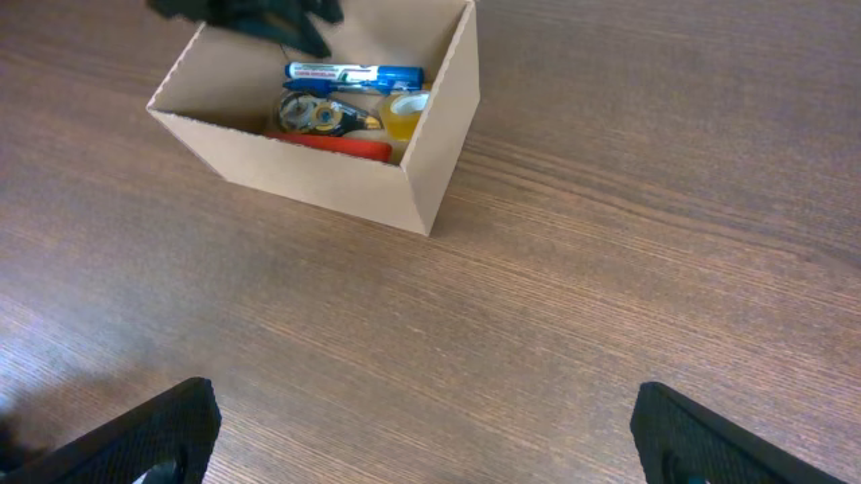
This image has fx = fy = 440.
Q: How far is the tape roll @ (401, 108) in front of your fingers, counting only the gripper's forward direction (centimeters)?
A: The tape roll @ (401, 108): 30.3 centimeters.
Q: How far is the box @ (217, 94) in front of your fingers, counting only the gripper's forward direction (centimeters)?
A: The box @ (217, 94): 28.4 centimeters.
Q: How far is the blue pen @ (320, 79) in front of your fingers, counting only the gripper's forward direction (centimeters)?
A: The blue pen @ (320, 79): 33.8 centimeters.
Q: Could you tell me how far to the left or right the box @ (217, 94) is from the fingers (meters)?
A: Around 0.166 meters left.
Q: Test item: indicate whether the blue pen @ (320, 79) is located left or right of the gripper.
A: Should be left.
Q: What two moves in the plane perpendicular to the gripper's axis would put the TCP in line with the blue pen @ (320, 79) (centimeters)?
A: Shift 9.6 centimeters left and 4.1 centimeters up.
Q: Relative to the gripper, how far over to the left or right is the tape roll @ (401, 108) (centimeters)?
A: From here, 2.3 centimeters left.
